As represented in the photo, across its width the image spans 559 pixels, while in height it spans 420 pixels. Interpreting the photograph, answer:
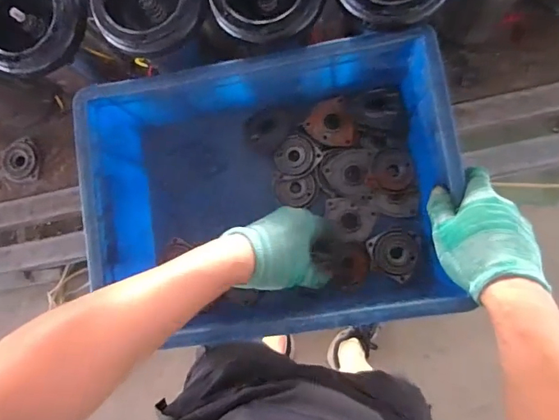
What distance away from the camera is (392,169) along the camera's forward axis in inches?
22.82

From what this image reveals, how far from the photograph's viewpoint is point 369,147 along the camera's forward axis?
0.582m

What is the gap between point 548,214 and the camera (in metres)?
1.386

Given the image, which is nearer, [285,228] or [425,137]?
[285,228]

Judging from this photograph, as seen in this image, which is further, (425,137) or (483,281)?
(425,137)

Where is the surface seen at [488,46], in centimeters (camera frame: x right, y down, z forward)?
(28.2, -22.1, 60.2)

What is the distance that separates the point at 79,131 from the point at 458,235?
0.410 m

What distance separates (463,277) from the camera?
1.310 ft

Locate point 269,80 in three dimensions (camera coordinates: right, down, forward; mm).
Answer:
(-12, -154, 530)

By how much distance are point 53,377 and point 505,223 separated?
392 mm

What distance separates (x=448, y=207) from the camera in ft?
1.434

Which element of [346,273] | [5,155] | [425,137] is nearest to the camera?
[425,137]

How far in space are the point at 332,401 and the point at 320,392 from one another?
1.5 centimetres

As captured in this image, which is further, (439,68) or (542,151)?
(542,151)

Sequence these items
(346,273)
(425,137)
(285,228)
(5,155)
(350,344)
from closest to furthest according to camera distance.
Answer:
(285,228) < (425,137) < (346,273) < (5,155) < (350,344)

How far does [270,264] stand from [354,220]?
191 mm

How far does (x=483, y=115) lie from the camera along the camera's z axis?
604mm

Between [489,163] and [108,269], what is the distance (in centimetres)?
49.9

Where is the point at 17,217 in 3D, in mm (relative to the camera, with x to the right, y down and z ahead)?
(-396, 11, 673)

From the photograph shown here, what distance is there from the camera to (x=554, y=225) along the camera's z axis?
1.436 metres

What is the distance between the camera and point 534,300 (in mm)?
370

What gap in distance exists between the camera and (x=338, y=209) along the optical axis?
23.16 inches

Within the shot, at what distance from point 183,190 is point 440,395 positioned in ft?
2.948
